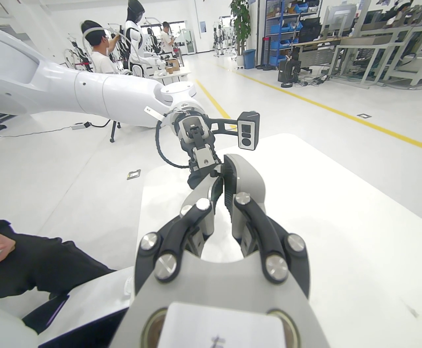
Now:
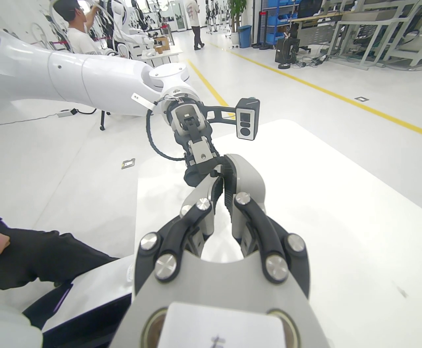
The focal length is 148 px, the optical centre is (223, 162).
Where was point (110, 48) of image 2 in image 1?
[126, 69]
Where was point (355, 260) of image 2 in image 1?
[360, 274]
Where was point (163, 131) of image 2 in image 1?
[170, 143]
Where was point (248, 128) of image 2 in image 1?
[249, 138]
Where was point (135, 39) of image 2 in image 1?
[148, 61]
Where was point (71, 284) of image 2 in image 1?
[67, 296]
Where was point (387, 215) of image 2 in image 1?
[391, 229]
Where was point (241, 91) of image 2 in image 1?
[244, 107]
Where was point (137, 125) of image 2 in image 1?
[146, 138]
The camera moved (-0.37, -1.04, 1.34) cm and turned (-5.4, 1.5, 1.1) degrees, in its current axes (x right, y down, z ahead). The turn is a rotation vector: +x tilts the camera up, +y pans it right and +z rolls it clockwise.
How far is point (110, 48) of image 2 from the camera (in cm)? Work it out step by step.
Match in image 1: (126, 69)
Lens distortion: small
Corrected for the turn = (126, 69) rotated by (5.4, -1.5, -1.1) degrees = (111, 48)
Disparity in x = 111 - 110 = 1 px, too small to triangulate
Depth ≈ 207.9 cm
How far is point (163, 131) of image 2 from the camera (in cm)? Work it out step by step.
Match in image 1: (170, 143)
Lens distortion: small
Corrected for the turn = (170, 143) rotated by (5.4, -1.5, -1.1) degrees = (164, 129)
Disparity in y = 129 - 131 = -2 px, too small to triangulate
Depth ≈ 187.1 cm
